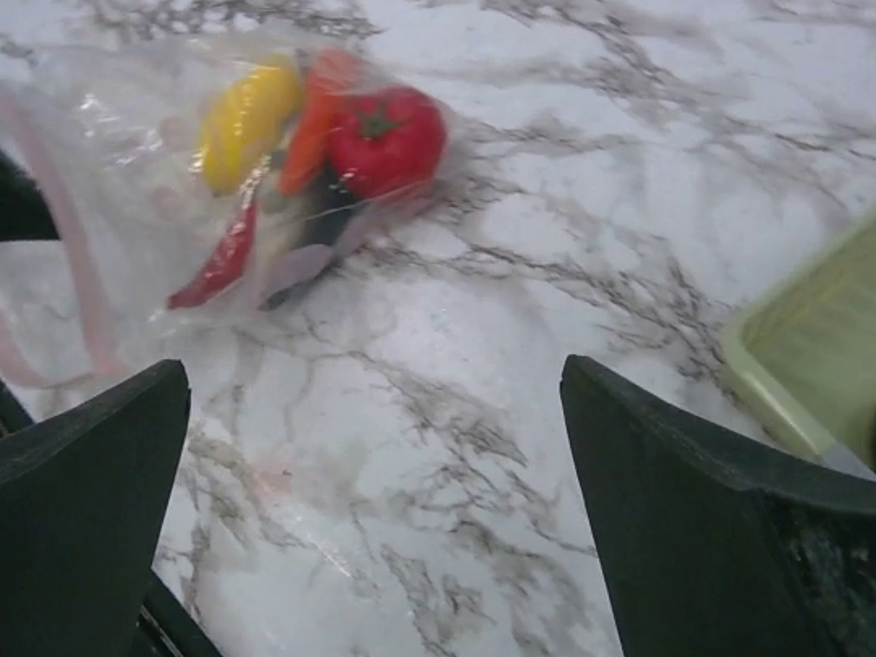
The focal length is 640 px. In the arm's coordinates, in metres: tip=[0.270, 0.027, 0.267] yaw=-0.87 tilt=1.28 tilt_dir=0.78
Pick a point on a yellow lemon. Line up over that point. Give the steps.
Yellow lemon: pixel (246, 118)
Spot straight below the gripper: (508, 483)
Offset right in the image ≈ -0.133 m
Offset up in the image ≈ 0.216 m
Image right, in the arm's axes = (cos(yaw), sin(yaw)) = (cos(-0.87), sin(-0.87)) = (0.645, -0.764)
Image up, in the arm's axes = (-sin(yaw), cos(yaw)) = (0.764, 0.645)
Move = offset right * image right + offset up * image up = -0.133 * (0.645, -0.764) + 0.216 * (0.764, 0.645) = (0.079, 0.241) m
New position = tip + move = (0.270, 0.027) + (0.079, 0.241) = (0.349, 0.268) m
Length of the move = sqrt(0.079^2 + 0.241^2) = 0.254 m
Lined up already (within 0.02 m)? 0.254 >= 0.02, so no
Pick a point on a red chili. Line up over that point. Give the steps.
Red chili: pixel (217, 264)
Spot straight below the gripper: (508, 483)
Offset right in the image ≈ -0.152 m
Offset up in the image ≈ 0.124 m
Image right, in the arm's axes = (cos(yaw), sin(yaw)) = (cos(-0.87), sin(-0.87)) = (0.645, -0.764)
Image up, in the arm's axes = (-sin(yaw), cos(yaw)) = (0.764, 0.645)
Move = offset right * image right + offset up * image up = -0.152 * (0.645, -0.764) + 0.124 * (0.764, 0.645) = (-0.003, 0.196) m
New position = tip + move = (0.270, 0.027) + (-0.003, 0.196) = (0.267, 0.223) m
Length of the move = sqrt((-0.003)^2 + 0.196^2) = 0.196 m
Lined up already (within 0.02 m)? 0.196 >= 0.02, so no
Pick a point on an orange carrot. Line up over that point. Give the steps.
Orange carrot: pixel (313, 127)
Spot straight below the gripper: (508, 483)
Offset right in the image ≈ -0.098 m
Offset up in the image ≈ 0.217 m
Image right, in the arm's axes = (cos(yaw), sin(yaw)) = (cos(-0.87), sin(-0.87)) = (0.645, -0.764)
Image up, in the arm's axes = (-sin(yaw), cos(yaw)) = (0.764, 0.645)
Move = offset right * image right + offset up * image up = -0.098 * (0.645, -0.764) + 0.217 * (0.764, 0.645) = (0.103, 0.215) m
New position = tip + move = (0.270, 0.027) + (0.103, 0.215) = (0.373, 0.242) m
Length of the move = sqrt(0.103^2 + 0.215^2) = 0.238 m
Lined up already (within 0.02 m)? 0.238 >= 0.02, so no
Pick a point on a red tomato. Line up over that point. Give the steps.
Red tomato: pixel (386, 139)
Spot straight below the gripper: (508, 483)
Offset right in the image ≈ -0.052 m
Offset up in the image ≈ 0.206 m
Image right, in the arm's axes = (cos(yaw), sin(yaw)) = (cos(-0.87), sin(-0.87)) = (0.645, -0.764)
Image up, in the arm's axes = (-sin(yaw), cos(yaw)) = (0.764, 0.645)
Move = offset right * image right + offset up * image up = -0.052 * (0.645, -0.764) + 0.206 * (0.764, 0.645) = (0.124, 0.173) m
New position = tip + move = (0.270, 0.027) + (0.124, 0.173) = (0.394, 0.200) m
Length of the move = sqrt(0.124^2 + 0.173^2) = 0.213 m
Lined up already (within 0.02 m)? 0.213 >= 0.02, so no
